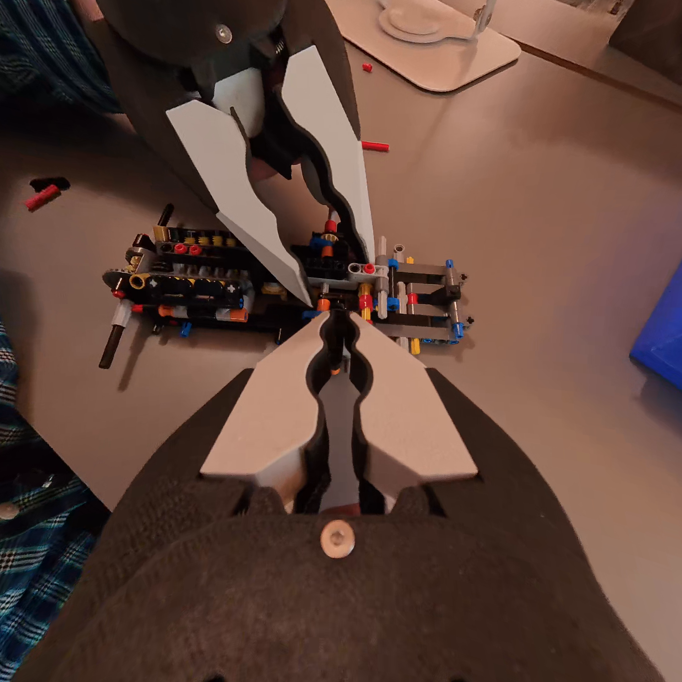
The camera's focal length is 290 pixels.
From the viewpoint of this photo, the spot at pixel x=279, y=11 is 0.116 m away.
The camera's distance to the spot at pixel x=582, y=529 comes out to 0.144 m.
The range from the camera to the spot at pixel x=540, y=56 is 0.342 m.
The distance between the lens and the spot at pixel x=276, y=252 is 0.140 m.
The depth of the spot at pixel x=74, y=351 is 0.165 m.
